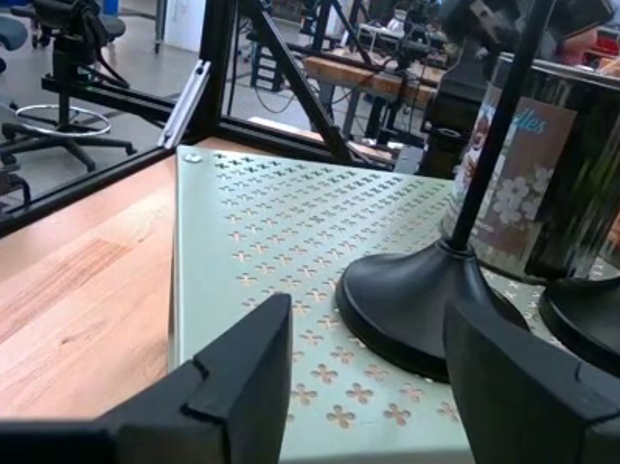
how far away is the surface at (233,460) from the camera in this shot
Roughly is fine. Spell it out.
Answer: sixty-four millimetres
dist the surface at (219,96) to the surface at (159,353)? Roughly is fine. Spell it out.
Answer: five hundred twenty-two millimetres
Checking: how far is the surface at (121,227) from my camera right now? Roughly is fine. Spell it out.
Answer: four hundred eighty-two millimetres
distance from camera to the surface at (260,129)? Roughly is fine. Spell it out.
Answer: eight hundred seven millimetres
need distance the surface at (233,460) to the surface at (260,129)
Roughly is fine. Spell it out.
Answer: seven hundred seventy-one millimetres
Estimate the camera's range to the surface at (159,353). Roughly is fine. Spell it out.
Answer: three hundred forty-one millimetres
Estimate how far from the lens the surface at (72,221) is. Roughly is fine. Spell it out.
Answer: four hundred seventy-eight millimetres
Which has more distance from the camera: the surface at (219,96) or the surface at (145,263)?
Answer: the surface at (219,96)
